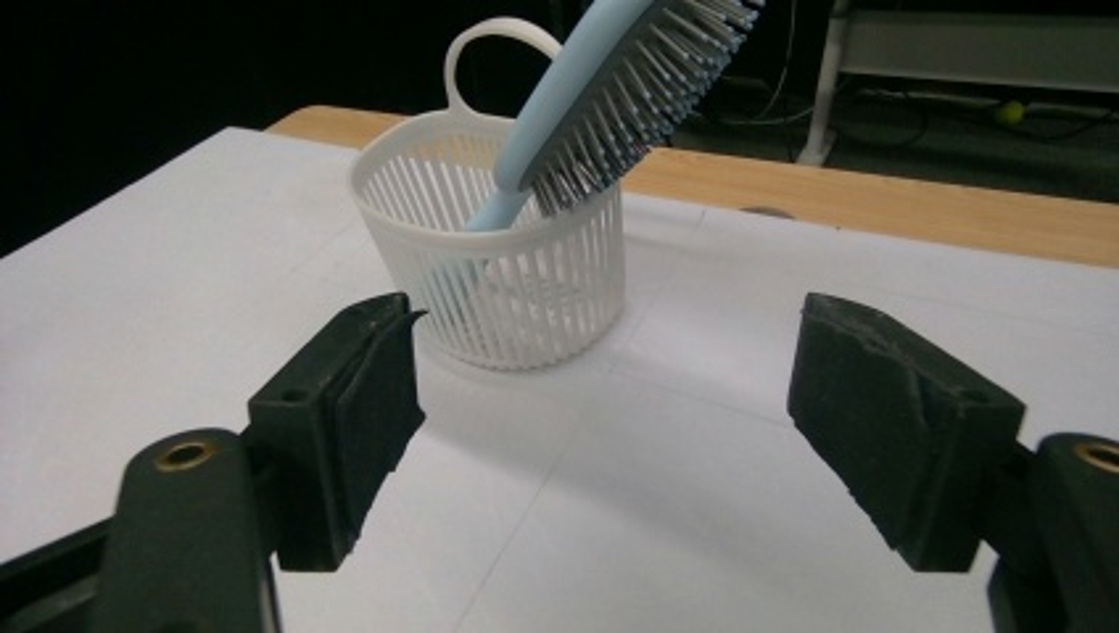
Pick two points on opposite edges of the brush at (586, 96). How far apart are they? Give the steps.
Actual span ≈ 4.4 cm
Endpoints: (548, 69), (654, 144)
Span in pixels = sqrt((654 - 548)^2 + (144 - 69)^2) = 130 px
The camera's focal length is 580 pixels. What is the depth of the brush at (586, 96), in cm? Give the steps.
Distance = focal length * actual span / span in pixels = 580 * 4.4 / 130 = 19.6 cm
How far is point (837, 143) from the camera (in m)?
1.678
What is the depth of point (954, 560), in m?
0.073
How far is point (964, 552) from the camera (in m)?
0.072
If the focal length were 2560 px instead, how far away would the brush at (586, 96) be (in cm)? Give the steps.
Distance = focal length * actual span / span in pixels = 2560 * 4.4 / 130 = 86.6 cm
